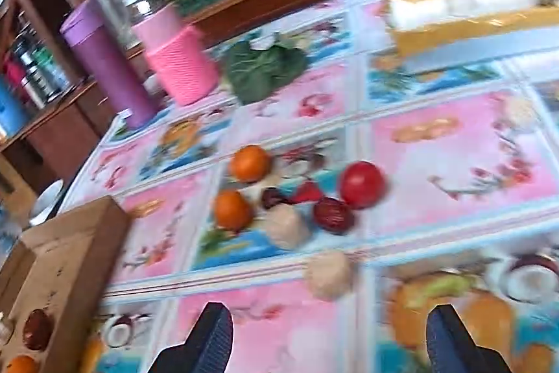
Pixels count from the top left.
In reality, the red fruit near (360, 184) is 31 millimetres wide.
